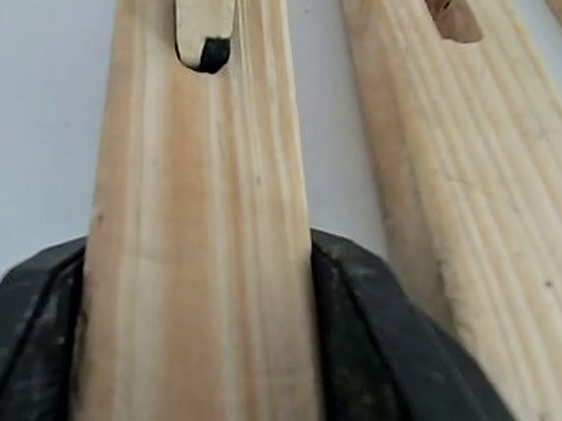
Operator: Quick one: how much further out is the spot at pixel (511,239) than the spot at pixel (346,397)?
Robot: roughly 29 millimetres
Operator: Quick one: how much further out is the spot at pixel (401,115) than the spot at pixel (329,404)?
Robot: roughly 40 millimetres
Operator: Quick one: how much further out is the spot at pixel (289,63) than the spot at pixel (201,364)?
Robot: roughly 32 millimetres
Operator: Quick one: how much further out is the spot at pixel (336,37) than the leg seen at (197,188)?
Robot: roughly 68 millimetres
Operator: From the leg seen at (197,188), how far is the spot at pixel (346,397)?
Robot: roughly 44 millimetres
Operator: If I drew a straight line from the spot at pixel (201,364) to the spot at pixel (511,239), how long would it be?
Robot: roughly 70 millimetres
